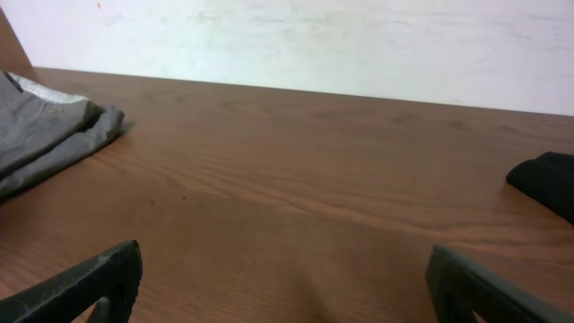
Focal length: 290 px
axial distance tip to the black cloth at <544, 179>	22.2 cm
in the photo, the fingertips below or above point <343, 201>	below
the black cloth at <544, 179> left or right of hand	right
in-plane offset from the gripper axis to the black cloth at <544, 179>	29.7 cm to the right, then 8.7 cm down
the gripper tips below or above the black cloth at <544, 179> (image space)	below
